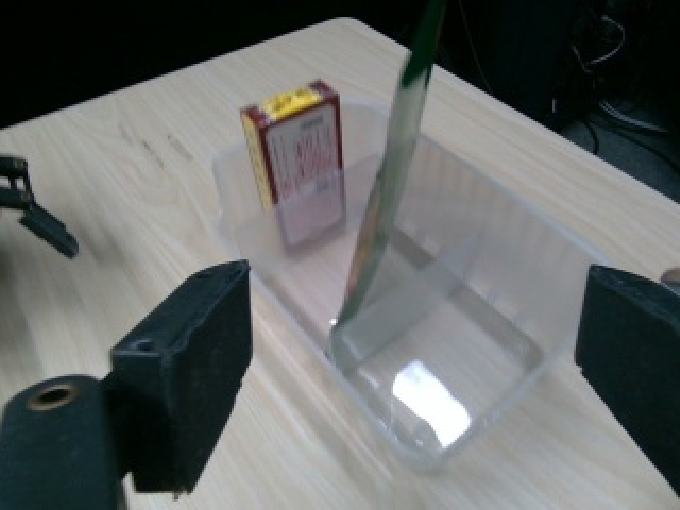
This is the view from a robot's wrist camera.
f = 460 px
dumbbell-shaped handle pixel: not visible
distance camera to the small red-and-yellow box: 29.7 centimeters
